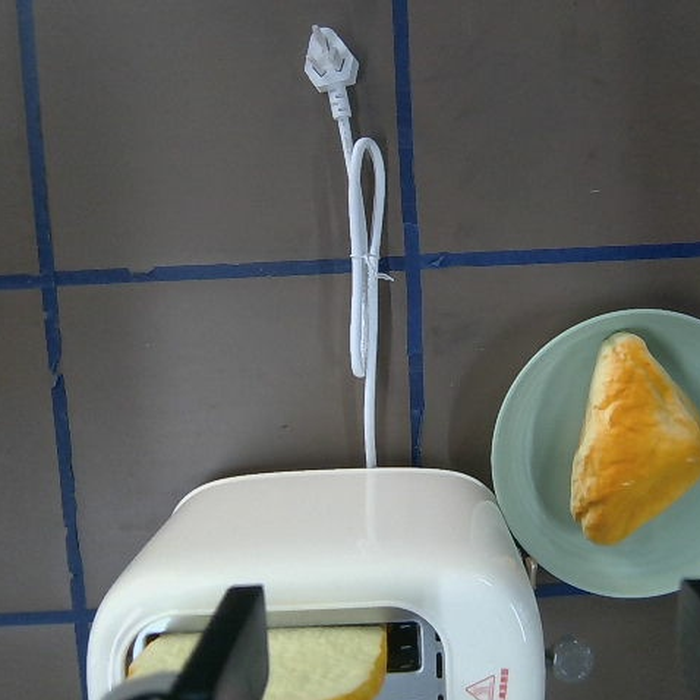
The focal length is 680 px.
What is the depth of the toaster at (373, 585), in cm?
33.8
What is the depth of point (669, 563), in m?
0.474
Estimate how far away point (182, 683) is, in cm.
11.0
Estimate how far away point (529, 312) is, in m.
0.466
